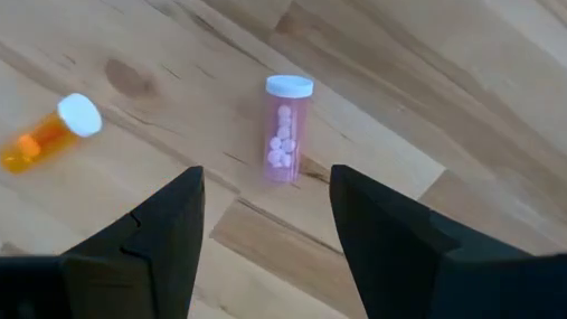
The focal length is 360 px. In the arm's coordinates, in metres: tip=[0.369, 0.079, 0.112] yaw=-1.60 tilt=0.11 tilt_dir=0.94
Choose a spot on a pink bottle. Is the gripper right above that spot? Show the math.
Pink bottle: pixel (284, 129)
Where the gripper would land: (275, 94)
Gap right in the picture ~ 0.007 m
Gap up in the picture ~ -0.022 m
Picture right, in the arm's axes = (cos(yaw), sin(yaw)) = (cos(-1.60), sin(-1.60)) = (-0.029, -1.000)
Picture up, in the arm's axes = (-sin(yaw), cos(yaw)) = (1.000, -0.029)
Move = gap right * picture right + gap up * picture up = 0.007 * (-0.029, -1.000) + (-0.022) * (1.000, -0.029) = (-0.022, -0.006) m
Goal = tip + move = (0.369, 0.079) + (-0.022, -0.006) = (0.347, 0.073) m
Distance to move = sqrt((-0.022)**2 + (-0.006)**2) = 0.023 m
Lined up (within 0.02 m)? 0.023 >= 0.02, so no
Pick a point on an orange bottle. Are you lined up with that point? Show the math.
Orange bottle: pixel (47, 134)
Where the gripper would land: (275, 94)
Gap right in the picture ~ -0.143 m
Gap up in the picture ~ -0.027 m
Picture right, in the arm's axes = (cos(yaw), sin(yaw)) = (cos(-1.60), sin(-1.60)) = (-0.029, -1.000)
Picture up, in the arm's axes = (-sin(yaw), cos(yaw)) = (1.000, -0.029)
Move = gap right * picture right + gap up * picture up = -0.143 * (-0.029, -1.000) + (-0.027) * (1.000, -0.029) = (-0.023, 0.144) m
Goal = tip + move = (0.369, 0.079) + (-0.023, 0.144) = (0.346, 0.223) m
Distance to move = sqrt((-0.023)**2 + 0.144**2) = 0.146 m
Lined up (within 0.02 m)? 0.146 >= 0.02, so no
